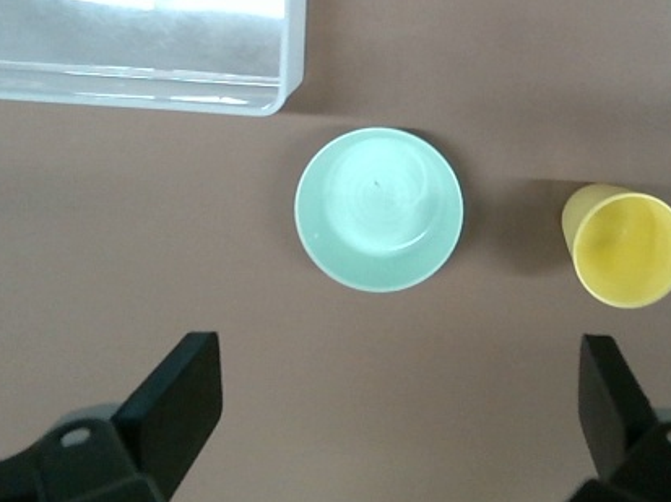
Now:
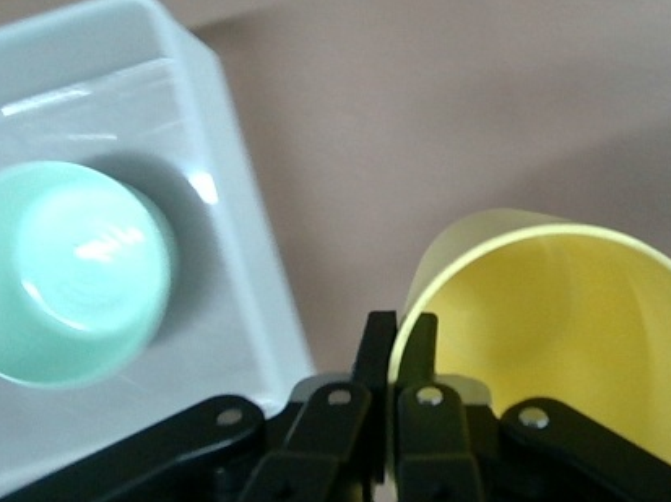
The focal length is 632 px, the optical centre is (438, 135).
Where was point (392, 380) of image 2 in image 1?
on the gripper
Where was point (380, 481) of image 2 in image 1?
on the gripper
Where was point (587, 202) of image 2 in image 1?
[555, 27]
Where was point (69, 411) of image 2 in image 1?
[107, 36]
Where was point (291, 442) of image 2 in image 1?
on the gripper
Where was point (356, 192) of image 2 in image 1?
out of view
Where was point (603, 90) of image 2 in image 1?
out of view
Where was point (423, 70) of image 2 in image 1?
out of view
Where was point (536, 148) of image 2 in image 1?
out of view
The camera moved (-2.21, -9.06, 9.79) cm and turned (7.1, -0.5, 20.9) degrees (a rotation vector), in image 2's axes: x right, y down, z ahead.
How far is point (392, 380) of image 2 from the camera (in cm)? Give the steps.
Match in image 1: it moves with the camera, so can't triangulate
Estimated depth: about 13.0 cm
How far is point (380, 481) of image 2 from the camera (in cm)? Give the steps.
Match in image 1: it moves with the camera, so can't triangulate
Estimated depth: about 13.4 cm
